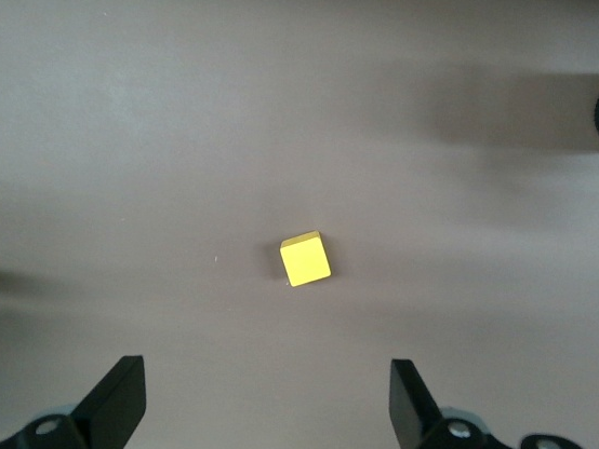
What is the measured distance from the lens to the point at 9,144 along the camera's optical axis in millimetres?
528

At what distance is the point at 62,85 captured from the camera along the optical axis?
1.695 ft

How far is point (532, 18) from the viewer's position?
0.497m

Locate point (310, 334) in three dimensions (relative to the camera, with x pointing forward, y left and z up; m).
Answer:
(0.559, -0.015, -0.146)

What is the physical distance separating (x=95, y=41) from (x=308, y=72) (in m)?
0.266

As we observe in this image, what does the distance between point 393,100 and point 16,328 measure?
1.908ft

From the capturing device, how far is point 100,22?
19.88 inches

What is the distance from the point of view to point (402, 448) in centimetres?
13.3

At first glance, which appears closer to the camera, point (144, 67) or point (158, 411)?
point (144, 67)

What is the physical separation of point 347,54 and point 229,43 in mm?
145

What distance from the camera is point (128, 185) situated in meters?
0.534

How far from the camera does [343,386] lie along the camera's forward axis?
569 millimetres

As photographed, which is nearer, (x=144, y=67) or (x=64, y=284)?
(x=144, y=67)

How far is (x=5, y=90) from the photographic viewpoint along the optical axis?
518mm

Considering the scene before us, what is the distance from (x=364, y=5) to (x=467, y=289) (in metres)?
0.380

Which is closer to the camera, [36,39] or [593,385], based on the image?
[36,39]

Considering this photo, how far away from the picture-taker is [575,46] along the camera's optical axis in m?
0.501

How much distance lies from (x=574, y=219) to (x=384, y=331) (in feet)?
0.929

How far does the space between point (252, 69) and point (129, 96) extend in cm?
15.8

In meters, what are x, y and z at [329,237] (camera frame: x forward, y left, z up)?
(0.540, -0.038, -0.017)

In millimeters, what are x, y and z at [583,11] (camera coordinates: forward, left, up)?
(495, -342, 257)
